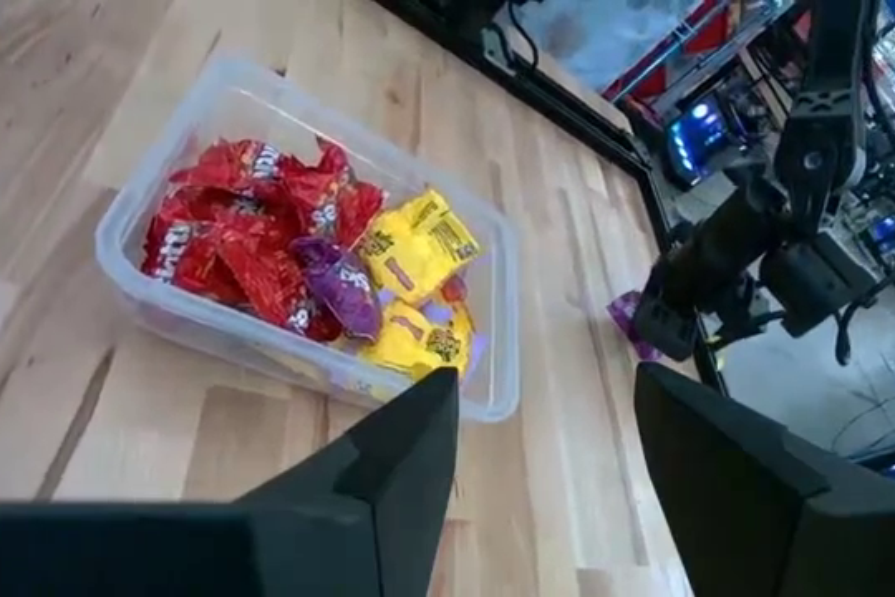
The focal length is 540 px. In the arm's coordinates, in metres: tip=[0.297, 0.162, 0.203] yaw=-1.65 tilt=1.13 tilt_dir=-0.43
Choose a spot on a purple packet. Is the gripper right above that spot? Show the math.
Purple packet: pixel (333, 267)
Spot straight below the gripper: (240, 572)
Offset right in the image ≈ -0.011 m (measured parallel to the ground, though from here the point appears right of the landing spot)
Offset up in the image ≈ 0.135 m
Image right, in the arm's axes = (cos(yaw), sin(yaw)) = (cos(-1.65), sin(-1.65)) = (-0.079, -0.997)
Image up, in the arm's axes = (-sin(yaw), cos(yaw)) = (0.997, -0.079)
Move = offset right × image right + offset up × image up = -0.011 × (-0.079, -0.997) + 0.135 × (0.997, -0.079) = (0.135, 0.000) m
New position = tip + move = (0.297, 0.162) + (0.135, 0.000) = (0.432, 0.162) m
Length of the move = √(0.135² + 0.000²) = 0.135 m
Lined up (within 0.02 m)? 0.135 ≥ 0.02, so no
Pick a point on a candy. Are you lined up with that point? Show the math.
Candy: pixel (418, 246)
Spot straight below the gripper: (240, 572)
Offset right in the image ≈ 0.043 m
Offset up in the image ≈ 0.191 m
Image right, in the arm's axes = (cos(yaw), sin(yaw)) = (cos(-1.65), sin(-1.65)) = (-0.079, -0.997)
Image up, in the arm's axes = (-sin(yaw), cos(yaw)) = (0.997, -0.079)
Move = offset right × image right + offset up × image up = 0.043 × (-0.079, -0.997) + 0.191 × (0.997, -0.079) = (0.187, -0.058) m
New position = tip + move = (0.297, 0.162) + (0.187, -0.058) = (0.484, 0.104) m
Length of the move = √(0.187² + (-0.058)²) = 0.196 m
Lined up (within 0.02 m)? 0.196 ≥ 0.02, so no
